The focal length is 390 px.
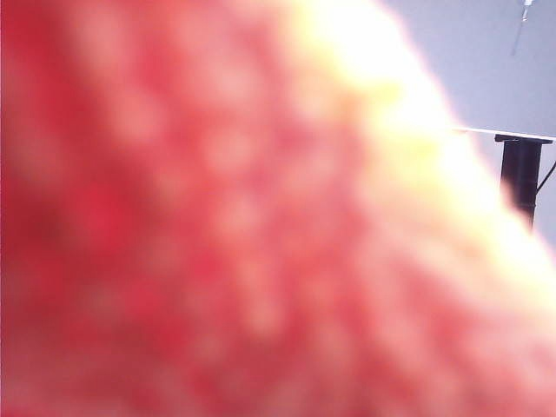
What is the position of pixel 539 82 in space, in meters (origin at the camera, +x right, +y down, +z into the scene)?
(0.299, -0.145, 0.461)

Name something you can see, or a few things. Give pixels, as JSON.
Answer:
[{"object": "cloth", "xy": [217, 217]}]

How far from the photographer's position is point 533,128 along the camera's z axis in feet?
1.607

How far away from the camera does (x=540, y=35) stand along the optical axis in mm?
434

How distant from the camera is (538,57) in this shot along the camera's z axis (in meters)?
0.448

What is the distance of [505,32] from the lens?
442 millimetres

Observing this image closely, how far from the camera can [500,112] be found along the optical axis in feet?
1.609

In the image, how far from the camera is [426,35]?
0.465 m

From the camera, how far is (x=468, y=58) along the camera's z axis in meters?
0.468

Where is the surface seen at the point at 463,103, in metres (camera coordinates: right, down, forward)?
(0.226, -0.129, 0.497)

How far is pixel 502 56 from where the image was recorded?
1.499ft
